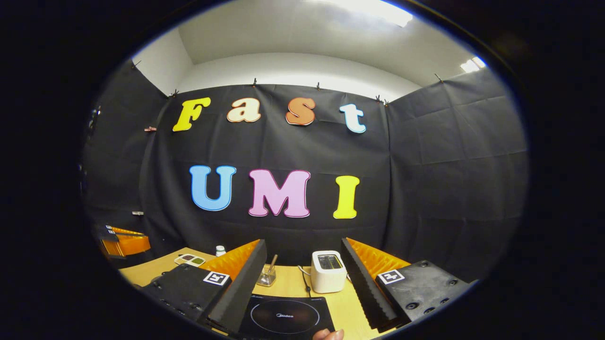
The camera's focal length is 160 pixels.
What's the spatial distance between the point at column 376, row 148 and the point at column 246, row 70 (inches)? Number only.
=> 58.7
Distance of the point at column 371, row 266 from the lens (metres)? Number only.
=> 0.082
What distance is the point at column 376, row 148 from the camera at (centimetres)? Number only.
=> 109.0
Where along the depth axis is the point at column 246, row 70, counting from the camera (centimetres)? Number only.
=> 111.2
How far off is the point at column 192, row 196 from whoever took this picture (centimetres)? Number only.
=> 80.1
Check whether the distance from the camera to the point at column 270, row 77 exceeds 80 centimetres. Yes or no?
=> yes
